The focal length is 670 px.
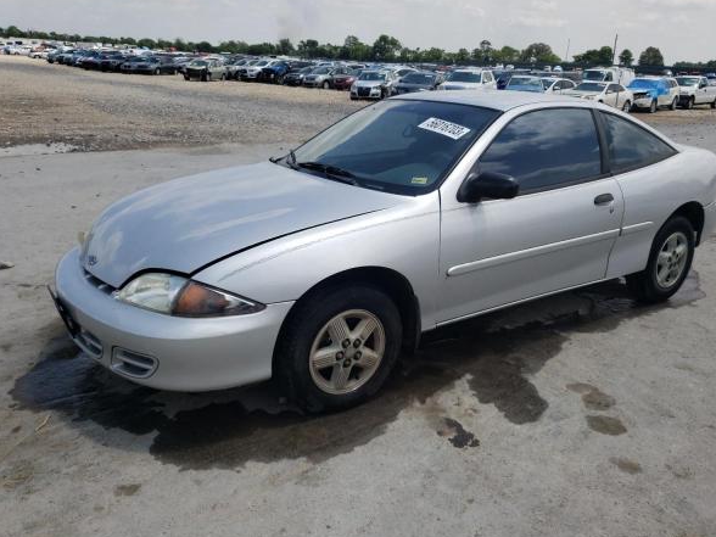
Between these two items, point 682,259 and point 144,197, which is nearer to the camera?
point 144,197

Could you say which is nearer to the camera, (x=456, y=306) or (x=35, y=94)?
(x=456, y=306)

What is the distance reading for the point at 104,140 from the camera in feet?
42.6

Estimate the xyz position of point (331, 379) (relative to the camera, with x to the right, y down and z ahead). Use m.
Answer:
(-0.13, 0.55, 3.32)

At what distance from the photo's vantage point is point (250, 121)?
18.1 meters

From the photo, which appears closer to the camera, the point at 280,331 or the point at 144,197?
the point at 280,331

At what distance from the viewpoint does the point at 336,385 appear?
3.34m

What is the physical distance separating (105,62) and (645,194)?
5059 centimetres

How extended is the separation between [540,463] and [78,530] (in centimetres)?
194

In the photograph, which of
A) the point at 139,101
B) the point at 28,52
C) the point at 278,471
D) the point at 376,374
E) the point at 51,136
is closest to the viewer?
the point at 278,471

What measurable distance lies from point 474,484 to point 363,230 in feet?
4.14

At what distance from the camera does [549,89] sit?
81.3 feet

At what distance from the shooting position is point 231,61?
153ft

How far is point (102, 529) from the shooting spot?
2550 mm

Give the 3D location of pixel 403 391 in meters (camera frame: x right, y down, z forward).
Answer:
(0.25, 0.67, 3.64)

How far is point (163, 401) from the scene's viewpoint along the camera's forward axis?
3.49m

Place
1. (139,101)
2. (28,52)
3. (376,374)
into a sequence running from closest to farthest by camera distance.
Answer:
1. (376,374)
2. (139,101)
3. (28,52)

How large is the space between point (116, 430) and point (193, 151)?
922 cm

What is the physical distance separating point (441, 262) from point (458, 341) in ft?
3.14

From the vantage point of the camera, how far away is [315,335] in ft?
10.3

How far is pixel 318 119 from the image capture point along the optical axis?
1942 cm

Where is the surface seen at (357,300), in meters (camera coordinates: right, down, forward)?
(0.00, 0.15, 3.23)

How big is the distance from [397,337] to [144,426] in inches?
52.1
